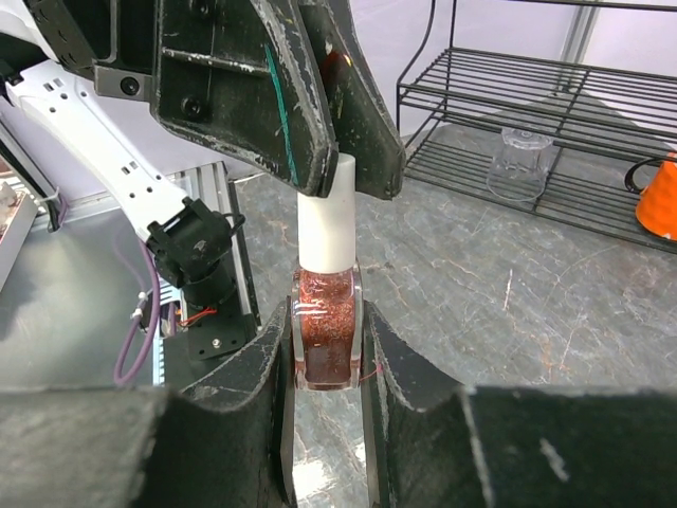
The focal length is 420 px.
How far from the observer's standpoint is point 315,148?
9.1 centimetres

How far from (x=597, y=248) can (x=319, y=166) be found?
571mm

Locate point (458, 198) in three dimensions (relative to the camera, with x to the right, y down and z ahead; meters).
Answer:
(0.188, -0.087, 0.636)

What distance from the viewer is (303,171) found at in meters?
0.095

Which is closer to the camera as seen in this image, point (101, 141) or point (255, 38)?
point (255, 38)

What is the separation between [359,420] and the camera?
0.431m

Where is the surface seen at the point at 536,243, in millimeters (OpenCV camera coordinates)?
(272, -15, 559)

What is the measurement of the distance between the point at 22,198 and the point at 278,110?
0.787m

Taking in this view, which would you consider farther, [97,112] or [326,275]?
[97,112]

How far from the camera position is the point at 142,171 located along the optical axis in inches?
17.06

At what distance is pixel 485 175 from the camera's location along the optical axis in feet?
2.169

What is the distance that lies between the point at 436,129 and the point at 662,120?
1.214ft

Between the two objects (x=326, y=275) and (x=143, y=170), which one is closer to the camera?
(x=326, y=275)

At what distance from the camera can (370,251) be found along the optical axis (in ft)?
1.915

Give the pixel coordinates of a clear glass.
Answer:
(520, 163)

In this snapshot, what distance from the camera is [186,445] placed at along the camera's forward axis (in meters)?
0.046

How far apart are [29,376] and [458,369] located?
1.710 ft

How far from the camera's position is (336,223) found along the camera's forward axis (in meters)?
0.107
